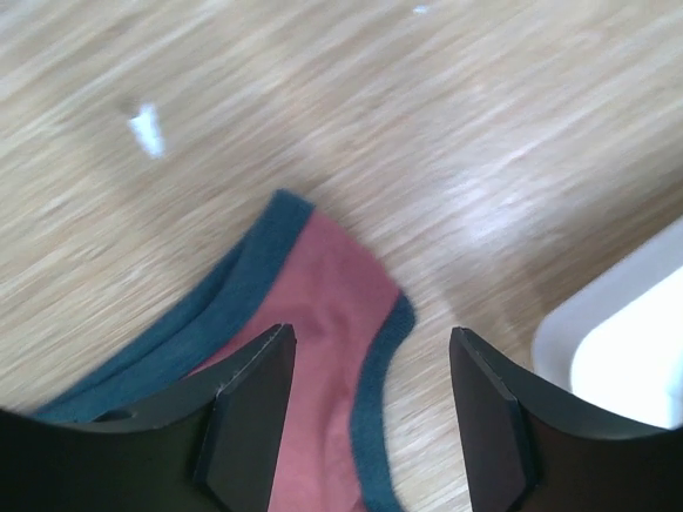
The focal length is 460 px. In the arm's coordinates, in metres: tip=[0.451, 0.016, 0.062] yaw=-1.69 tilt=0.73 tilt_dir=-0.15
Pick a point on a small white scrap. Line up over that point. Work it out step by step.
Small white scrap: pixel (144, 126)
Where the gripper would land: (367, 307)
Error right in the image ≈ -0.087 m
Error up in the image ≈ 0.072 m
Image right, in the arm's axes = (cos(yaw), sin(yaw)) = (cos(-1.69), sin(-1.69)) = (-0.119, -0.993)
Image up, in the arm's axes = (-sin(yaw), cos(yaw)) = (0.993, -0.119)
Move = error right × image right + error up × image up = -0.087 × (-0.119, -0.993) + 0.072 × (0.993, -0.119) = (0.082, 0.078) m
Goal = tip + move = (0.451, 0.016) + (0.082, 0.078) = (0.533, 0.094) m
Distance to move = √(0.082² + 0.078²) = 0.113 m
Lined up before moving (within 0.02 m)? 0.113 ≥ 0.02, so no
